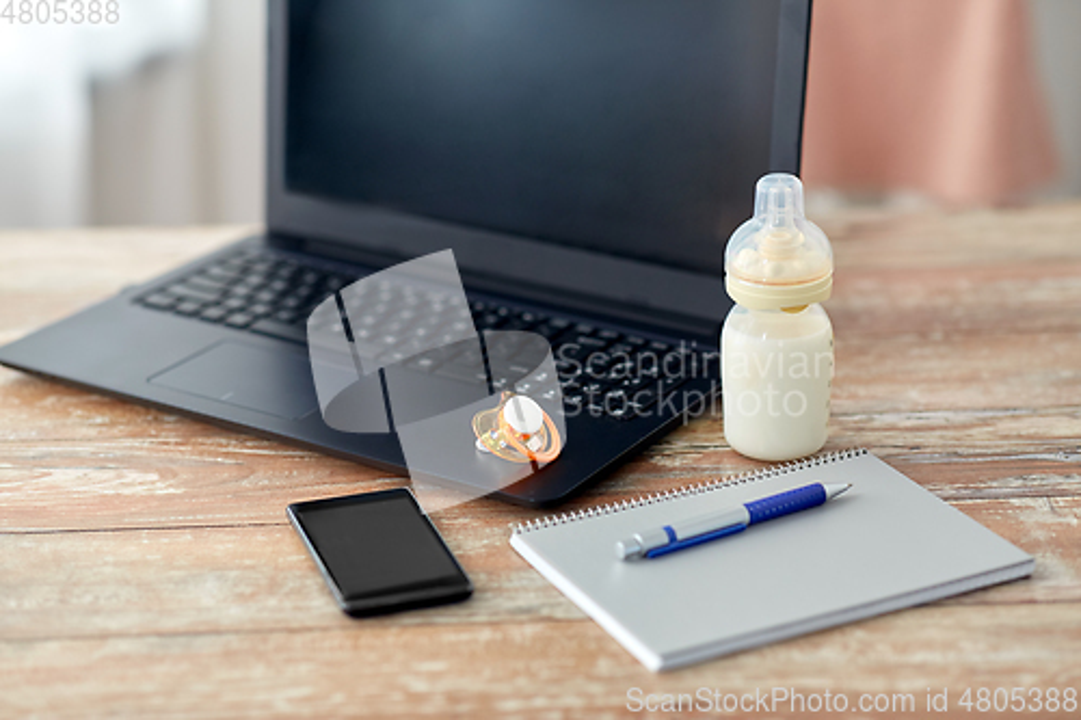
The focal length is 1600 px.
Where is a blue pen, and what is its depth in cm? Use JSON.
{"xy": [725, 522], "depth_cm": 69.1}
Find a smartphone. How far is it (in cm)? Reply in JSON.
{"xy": [379, 552], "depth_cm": 69.0}
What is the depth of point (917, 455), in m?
0.784
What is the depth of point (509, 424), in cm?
74.7
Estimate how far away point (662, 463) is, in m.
0.777
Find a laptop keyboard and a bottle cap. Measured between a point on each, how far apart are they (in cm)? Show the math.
Laptop keyboard: pixel (305, 286), depth ≈ 94.5 cm
Bottle cap: pixel (779, 251), depth ≈ 73.6 cm
Gap across the image ≈ 24.8 cm
Depth gap = 94.5 - 73.6 = 20.9 cm
Straight-line distance = √(gap across the image² + depth gap²) = √(24.8² + 20.9²) = 32.4 cm
